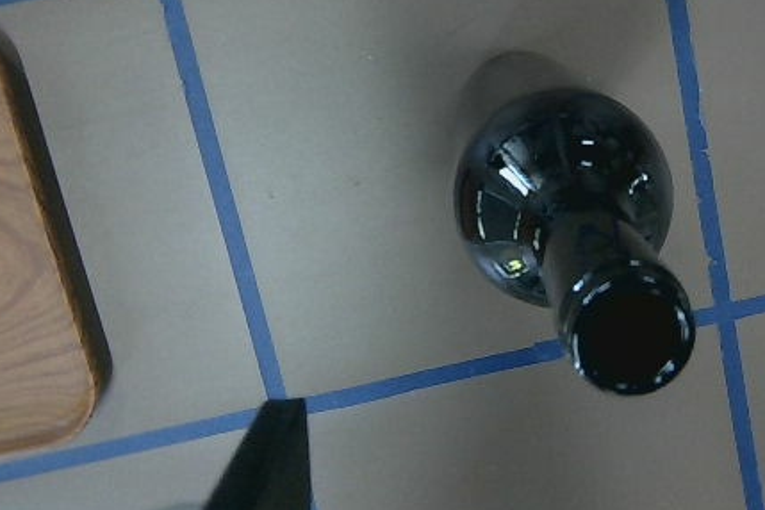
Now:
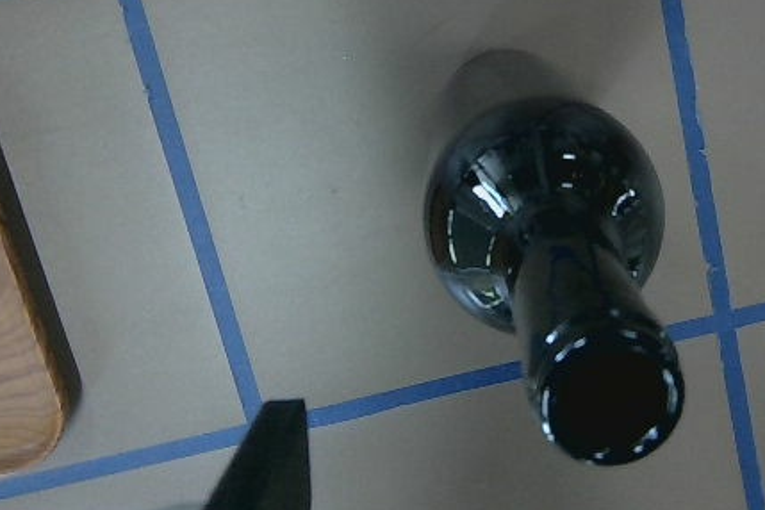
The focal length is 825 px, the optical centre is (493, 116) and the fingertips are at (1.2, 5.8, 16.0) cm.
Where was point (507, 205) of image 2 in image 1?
[531, 184]
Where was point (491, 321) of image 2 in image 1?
[516, 292]
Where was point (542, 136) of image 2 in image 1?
[563, 123]
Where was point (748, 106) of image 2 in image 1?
[748, 108]
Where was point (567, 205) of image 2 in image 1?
[587, 183]
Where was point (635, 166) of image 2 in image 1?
[648, 152]
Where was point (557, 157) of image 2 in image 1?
[576, 143]
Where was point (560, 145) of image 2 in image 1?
[579, 131]
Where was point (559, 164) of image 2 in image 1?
[578, 150]
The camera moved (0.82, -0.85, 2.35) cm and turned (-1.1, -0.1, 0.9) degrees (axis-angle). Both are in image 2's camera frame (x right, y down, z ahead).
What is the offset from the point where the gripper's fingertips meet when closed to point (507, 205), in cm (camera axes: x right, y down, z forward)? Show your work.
Match in image 1: (531, 184)
Lens distortion: small
Without the rotation = (531, 184) rotated by (1.1, 0.1, -0.9) degrees = (533, 167)
Disparity in y = 167 - 205 = -38 px
Pixels from centre = 167 - 116 = 51 px
Depth = (focal length * move down - pixels from centre * move ahead) / disparity = (825 * (-0.85) - 51 * 2.35) / (-38) = (-701.25 - 119.85) / (-38) = -821.1 / (-38) = 21.6 cm
Right of the camera = (x - centre x) * depth / focal length = (507 - 493) * 21.6 / 825 = 0.4 cm
Down from the camera = (y - centre y) * depth / focal length = (205 - 116) * 21.6 / 825 = 2.3 cm
From the fingertips = (right, down, depth) - fingertips = (0.4, 2.3, 21.6) - (1.2, 5.8, 16.0) = (-0.8, -3.5, 5.6) cm
Between the fingers? no
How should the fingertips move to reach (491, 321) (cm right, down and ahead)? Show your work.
Match in image 1: (516, 292)
Lens distortion: small
Without the rotation = (516, 292) rotated by (1.1, 0.1, -0.9) degrees = (520, 275)
Disparity in y = 275 - 321 = -46 px
Pixels from centre = 275 - 116 = 159 px
Depth = (focal length * move down - pixels from centre * move ahead) / disparity = (825 * (-0.85) - 159 * 2.35) / (-46) = (-701.25 - 373.65) / (-46) = -1074.9 / (-46) = 23.4 cm
Right of the camera = (x - centre x) * depth / focal length = (491 - 493) * 23.4 / 825 = -0.1 cm
Down from the camera = (y - centre y) * depth / focal length = (321 - 116) * 23.4 / 825 = 5.8 cm
From the fingertips = (right, down, depth) - fingertips = (-0.1, 5.8, 23.4) - (1.2, 5.8, 16.0) = (-1.3, 0.0, 7.4) cm
Between the fingers? no
